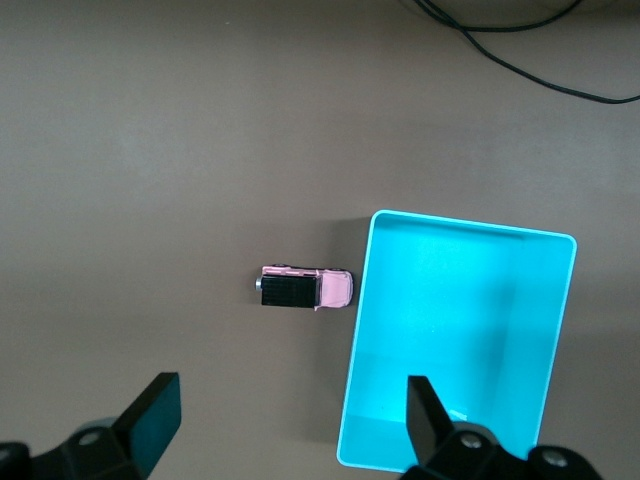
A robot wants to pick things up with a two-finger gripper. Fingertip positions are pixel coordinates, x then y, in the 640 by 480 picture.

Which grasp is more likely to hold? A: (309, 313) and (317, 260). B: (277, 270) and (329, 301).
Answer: A

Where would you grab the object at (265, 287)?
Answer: [[306, 309], [308, 262]]

